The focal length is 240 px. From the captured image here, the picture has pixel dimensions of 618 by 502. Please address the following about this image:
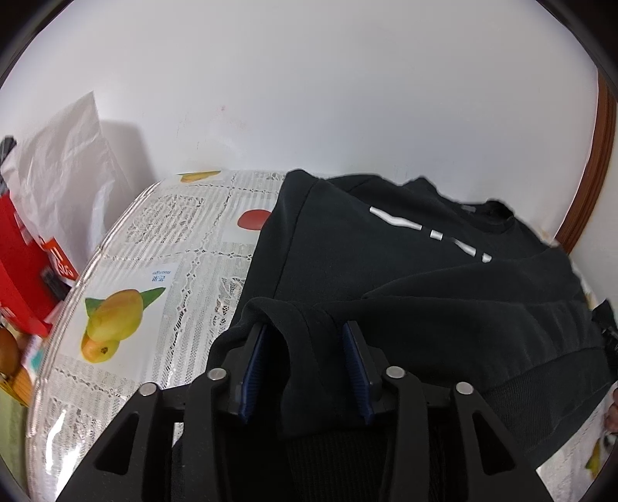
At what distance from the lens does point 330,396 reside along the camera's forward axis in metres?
0.092

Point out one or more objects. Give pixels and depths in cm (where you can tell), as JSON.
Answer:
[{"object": "red box", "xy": [19, 263]}, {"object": "black sweatshirt", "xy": [386, 251], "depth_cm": 17.2}, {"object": "white bag", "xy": [66, 162]}]

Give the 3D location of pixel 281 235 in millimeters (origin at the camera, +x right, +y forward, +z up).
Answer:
(-15, 166, 20)

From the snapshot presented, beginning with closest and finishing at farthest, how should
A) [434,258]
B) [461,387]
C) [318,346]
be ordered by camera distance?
[461,387] < [318,346] < [434,258]

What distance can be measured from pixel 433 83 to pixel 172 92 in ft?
1.139

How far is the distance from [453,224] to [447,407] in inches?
8.94

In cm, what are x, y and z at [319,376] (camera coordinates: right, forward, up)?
(0.7, 9.7, -4.9)

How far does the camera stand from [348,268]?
15.3 centimetres

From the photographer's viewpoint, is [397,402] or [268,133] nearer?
[397,402]

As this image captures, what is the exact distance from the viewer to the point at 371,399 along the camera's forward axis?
0.067m

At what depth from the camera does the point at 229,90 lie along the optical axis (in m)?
0.234

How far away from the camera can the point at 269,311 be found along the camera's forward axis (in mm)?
108

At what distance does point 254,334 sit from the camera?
97mm

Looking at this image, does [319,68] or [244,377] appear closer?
[244,377]

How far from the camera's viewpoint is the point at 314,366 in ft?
0.321

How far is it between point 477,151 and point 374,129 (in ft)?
0.617

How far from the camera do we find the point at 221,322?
14.7 centimetres

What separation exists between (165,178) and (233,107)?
0.134 m
